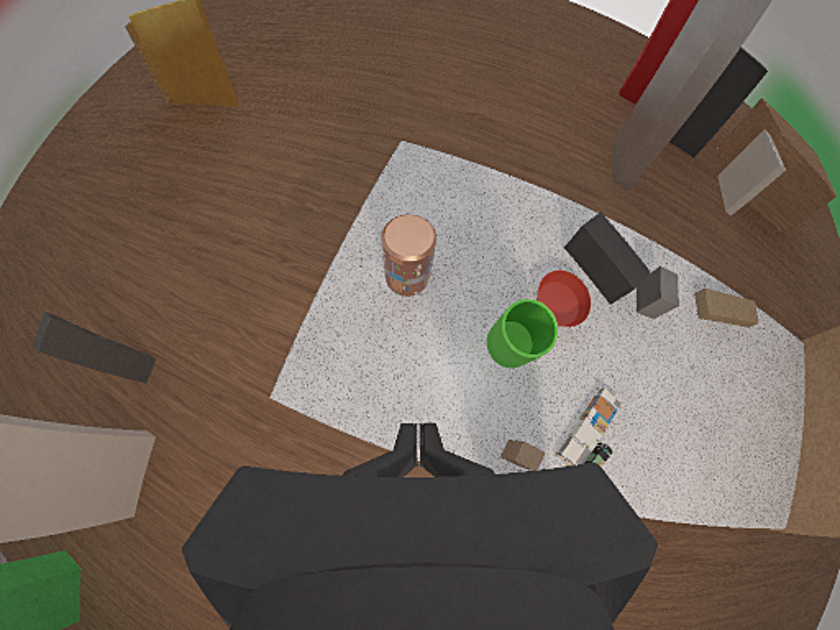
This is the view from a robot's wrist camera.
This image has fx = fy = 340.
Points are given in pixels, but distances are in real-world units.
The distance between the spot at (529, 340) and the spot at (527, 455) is 7 inches.
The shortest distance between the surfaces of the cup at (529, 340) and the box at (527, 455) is 4 inches.
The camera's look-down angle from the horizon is 72 degrees.
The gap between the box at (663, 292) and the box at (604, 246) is 1 inch.
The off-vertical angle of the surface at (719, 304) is 90 degrees.
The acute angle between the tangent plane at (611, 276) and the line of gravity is 1 degree.
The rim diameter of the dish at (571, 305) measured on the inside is 4 inches.
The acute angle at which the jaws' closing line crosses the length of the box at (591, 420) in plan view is 48 degrees.
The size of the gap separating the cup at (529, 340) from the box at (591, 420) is 5 inches.
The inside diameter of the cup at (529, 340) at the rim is 3 inches.
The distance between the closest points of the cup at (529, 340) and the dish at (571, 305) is 1 inch.
